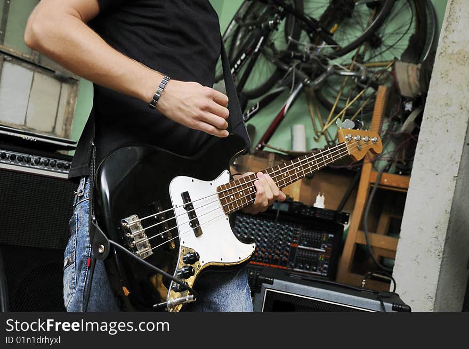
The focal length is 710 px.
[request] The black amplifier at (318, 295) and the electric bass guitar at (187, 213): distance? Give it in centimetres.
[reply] Close to 73.4 centimetres.
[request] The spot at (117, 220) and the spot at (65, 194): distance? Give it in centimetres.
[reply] Close to 112.2 centimetres.
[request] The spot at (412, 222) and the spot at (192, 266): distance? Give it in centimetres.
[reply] Close to 138.7 centimetres.
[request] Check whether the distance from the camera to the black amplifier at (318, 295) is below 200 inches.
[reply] Yes
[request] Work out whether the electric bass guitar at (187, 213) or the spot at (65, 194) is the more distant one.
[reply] The farther one is the spot at (65, 194).
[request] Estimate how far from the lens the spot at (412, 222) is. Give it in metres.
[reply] 2.873 metres from the camera.
